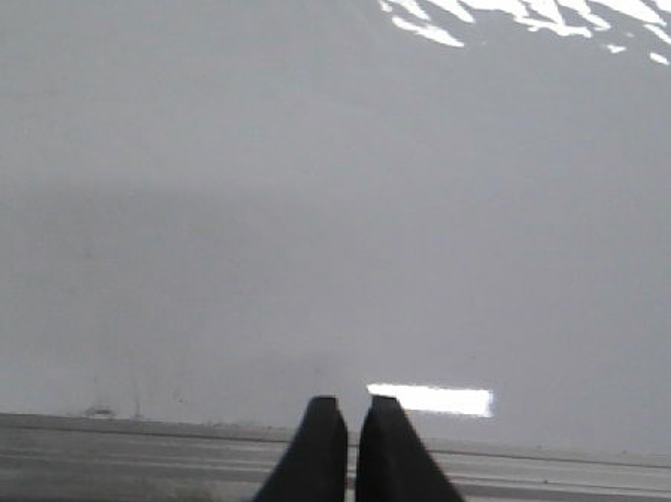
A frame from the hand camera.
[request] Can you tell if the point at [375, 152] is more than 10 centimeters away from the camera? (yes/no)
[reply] yes
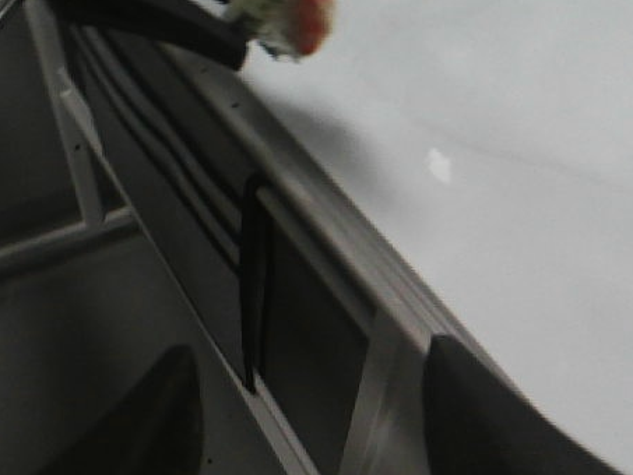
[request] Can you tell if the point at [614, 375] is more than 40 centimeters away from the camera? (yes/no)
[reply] no
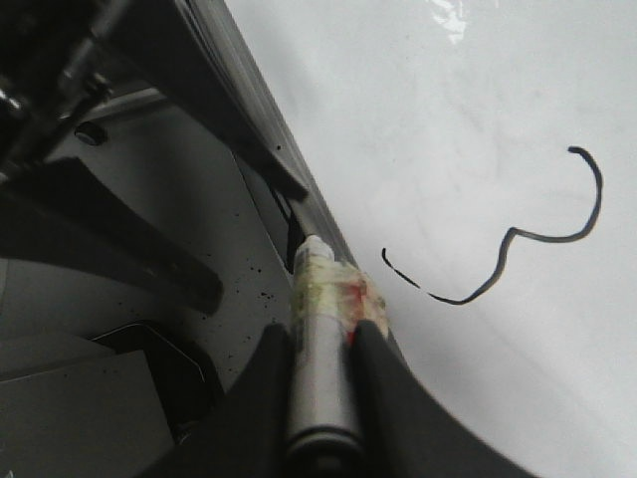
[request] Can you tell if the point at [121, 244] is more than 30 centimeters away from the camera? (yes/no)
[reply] no
